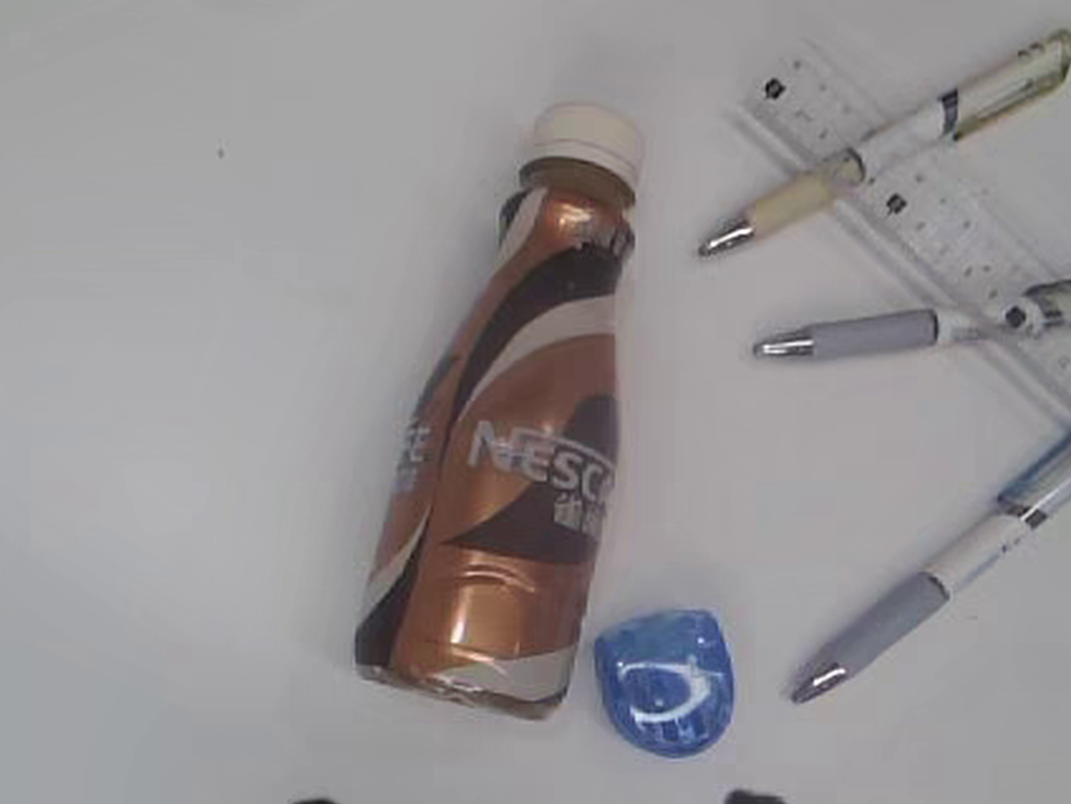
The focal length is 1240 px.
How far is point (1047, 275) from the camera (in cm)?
38.6
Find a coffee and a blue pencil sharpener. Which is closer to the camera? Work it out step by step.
Coffee: at (502, 480), depth ≈ 30.7 cm
Blue pencil sharpener: at (666, 686), depth ≈ 34.7 cm
Comparison: 30.7 < 34.7
Closer: coffee
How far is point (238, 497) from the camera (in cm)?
35.4
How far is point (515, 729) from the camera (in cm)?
35.9
